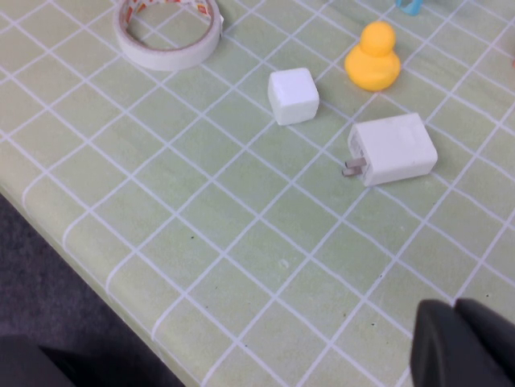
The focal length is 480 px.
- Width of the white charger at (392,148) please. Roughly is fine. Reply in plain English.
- The estimated width of the white charger at (392,148) is 6 cm.
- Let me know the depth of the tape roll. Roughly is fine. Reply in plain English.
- The camera sees the tape roll at a depth of 42 cm.
